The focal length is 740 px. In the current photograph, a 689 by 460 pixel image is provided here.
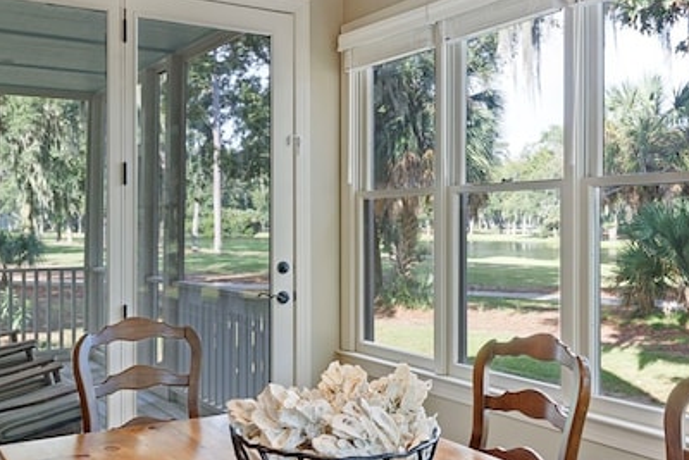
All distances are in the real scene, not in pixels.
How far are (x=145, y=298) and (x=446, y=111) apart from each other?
1.63m

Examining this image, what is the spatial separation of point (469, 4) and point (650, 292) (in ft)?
4.62

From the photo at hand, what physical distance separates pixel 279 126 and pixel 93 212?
3.40ft

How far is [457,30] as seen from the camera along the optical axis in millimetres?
3216

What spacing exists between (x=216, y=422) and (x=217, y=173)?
5.88 feet

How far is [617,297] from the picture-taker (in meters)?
2.61

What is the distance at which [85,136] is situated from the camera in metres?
3.29

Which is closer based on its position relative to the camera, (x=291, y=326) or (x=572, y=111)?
(x=572, y=111)

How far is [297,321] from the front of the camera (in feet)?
12.6

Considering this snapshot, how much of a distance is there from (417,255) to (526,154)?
0.80 m

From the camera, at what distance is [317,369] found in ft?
12.8

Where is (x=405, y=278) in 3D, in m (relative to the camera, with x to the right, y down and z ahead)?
(0.30, 0.24, 3.63)

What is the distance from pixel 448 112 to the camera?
3350mm

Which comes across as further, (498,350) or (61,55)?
(61,55)

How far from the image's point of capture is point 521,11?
2.90m

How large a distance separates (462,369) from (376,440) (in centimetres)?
215

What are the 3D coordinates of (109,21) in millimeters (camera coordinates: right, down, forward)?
(-1062, -939, 3344)

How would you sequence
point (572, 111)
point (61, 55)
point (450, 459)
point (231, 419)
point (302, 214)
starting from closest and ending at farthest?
1. point (231, 419)
2. point (450, 459)
3. point (572, 111)
4. point (61, 55)
5. point (302, 214)

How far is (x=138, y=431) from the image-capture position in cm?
200

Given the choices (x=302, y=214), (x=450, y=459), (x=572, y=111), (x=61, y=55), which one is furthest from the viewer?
(x=302, y=214)

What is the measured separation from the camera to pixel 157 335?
7.54 feet

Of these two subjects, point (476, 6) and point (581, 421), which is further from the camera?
point (476, 6)

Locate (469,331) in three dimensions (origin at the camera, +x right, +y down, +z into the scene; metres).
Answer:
(0.55, 0.45, 3.26)
